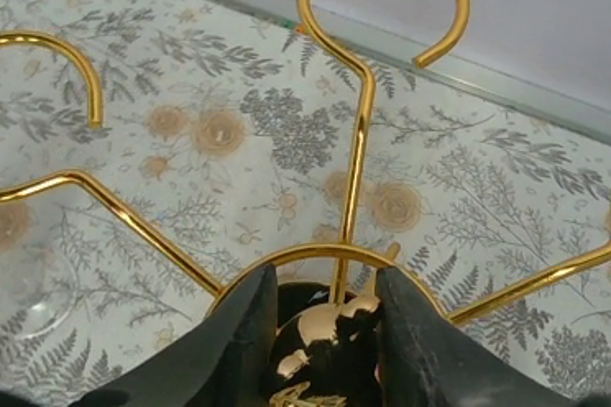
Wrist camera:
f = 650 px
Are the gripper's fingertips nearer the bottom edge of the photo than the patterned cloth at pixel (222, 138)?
Yes.

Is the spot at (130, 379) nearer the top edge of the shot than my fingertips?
No.

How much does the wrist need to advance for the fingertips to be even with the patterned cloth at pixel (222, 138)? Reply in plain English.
Looks like 27.0 centimetres.

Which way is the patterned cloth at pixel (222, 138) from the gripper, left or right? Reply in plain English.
Left, I think.

